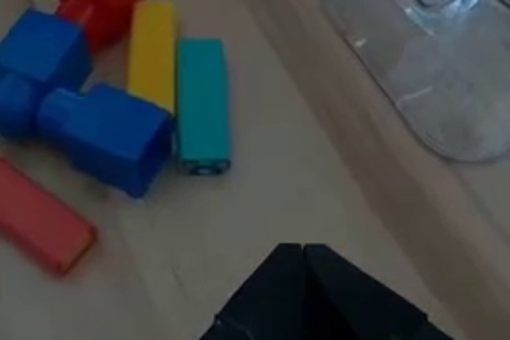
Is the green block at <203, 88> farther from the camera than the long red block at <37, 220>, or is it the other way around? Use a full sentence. Given the green block at <203, 88> and the long red block at <37, 220>, the farther one from the lens is the green block.
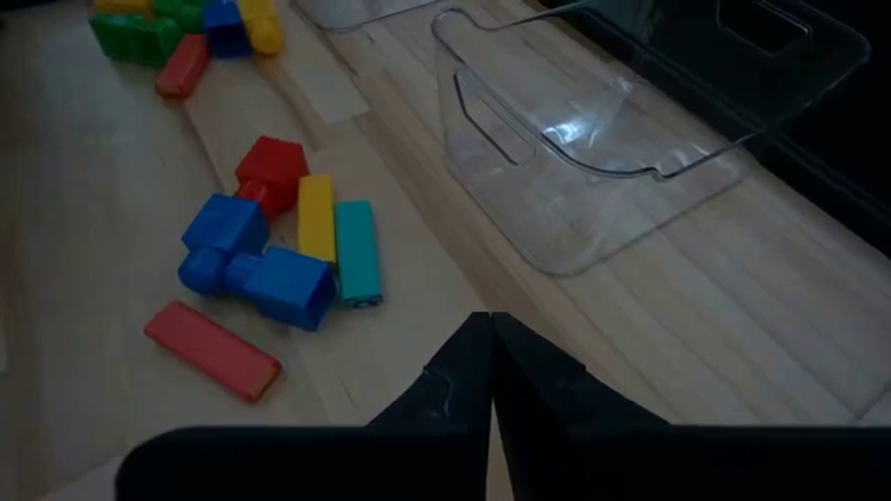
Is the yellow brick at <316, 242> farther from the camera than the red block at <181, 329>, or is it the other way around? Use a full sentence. Given the yellow brick at <316, 242> and the red block at <181, 329>, the farther one from the lens is the yellow brick.
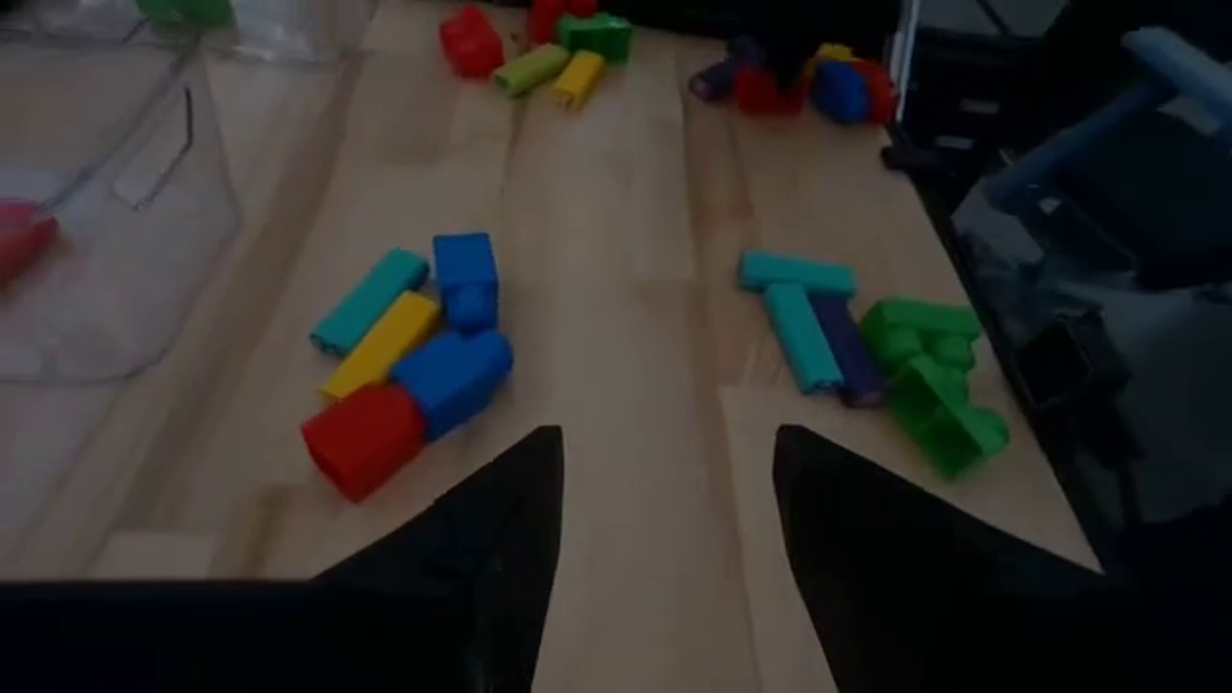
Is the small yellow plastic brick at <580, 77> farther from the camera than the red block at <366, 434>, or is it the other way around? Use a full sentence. Given the small yellow plastic brick at <580, 77> and the red block at <366, 434>, the farther one from the lens is the small yellow plastic brick.
